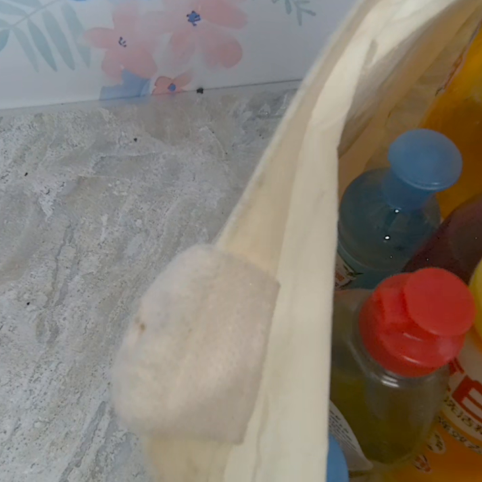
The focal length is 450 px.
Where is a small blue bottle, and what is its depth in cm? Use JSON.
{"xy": [387, 205], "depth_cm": 22.0}
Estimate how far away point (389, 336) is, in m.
0.143
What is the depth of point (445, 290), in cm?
13.7
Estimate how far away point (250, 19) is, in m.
0.410
